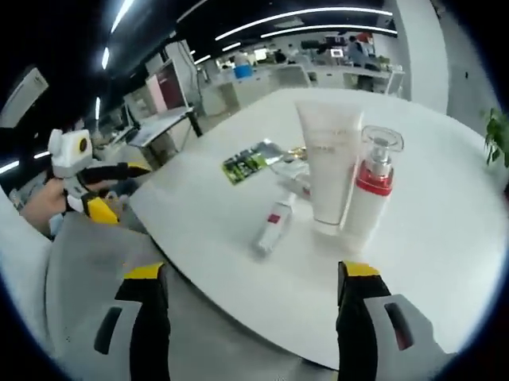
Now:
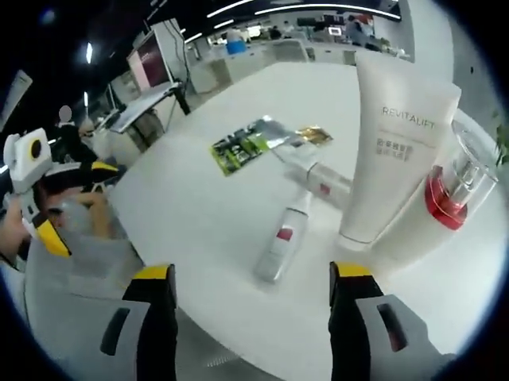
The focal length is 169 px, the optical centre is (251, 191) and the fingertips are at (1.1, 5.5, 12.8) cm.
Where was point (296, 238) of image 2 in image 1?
[282, 222]
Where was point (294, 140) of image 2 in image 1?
[287, 158]
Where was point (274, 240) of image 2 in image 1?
[266, 225]
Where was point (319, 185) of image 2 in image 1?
[302, 188]
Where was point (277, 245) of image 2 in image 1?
[268, 228]
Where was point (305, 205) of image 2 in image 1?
[289, 201]
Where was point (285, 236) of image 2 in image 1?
[273, 220]
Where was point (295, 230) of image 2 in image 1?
[281, 216]
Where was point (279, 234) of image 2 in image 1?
[269, 219]
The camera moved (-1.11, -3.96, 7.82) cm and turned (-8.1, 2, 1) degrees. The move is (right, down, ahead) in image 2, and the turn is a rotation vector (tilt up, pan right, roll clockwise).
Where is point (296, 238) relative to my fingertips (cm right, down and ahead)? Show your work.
In image 1: (282, 222)
Lens distortion: small
Corrected for the turn = (282, 222) rotated by (8.1, -2, -1) degrees = (276, 197)
Shift in y = 197 − 238 = -41 px
Pixels from centre = 197 − 191 = 6 px
Depth = (focal length × move down − pixels from centre × move ahead) / shift = (169 × (-3.96) − 6 × 7.82) / (-41) = (-669.24 − 46.92) / (-41) = -716.16 / (-41) = 17.5 cm
Right of the camera ≈ 4.9 cm
Down from the camera ≈ 5.1 cm
From the fingertips = (right, down, depth) − fingertips = (4.9, 5.1, 17.5) − (1.1, 5.5, 12.8) = (3.8, -0.4, 4.7) cm
Would the fingertips close on that exact spot? no
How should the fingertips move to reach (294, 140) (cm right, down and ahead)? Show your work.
In image 1: (287, 158)
Lens distortion: too large to triangulate
Estimated depth ≈ 29.8 cm
Right of the camera ≈ 8.1 cm
Down from the camera ≈ -9.5 cm
From the fingertips = (right, down, depth) − fingertips = (8.1, -9.5, 29.8) − (1.1, 5.5, 12.8) = (7.0, -15.0, 17.0) cm
Would the fingertips close on that exact spot? no
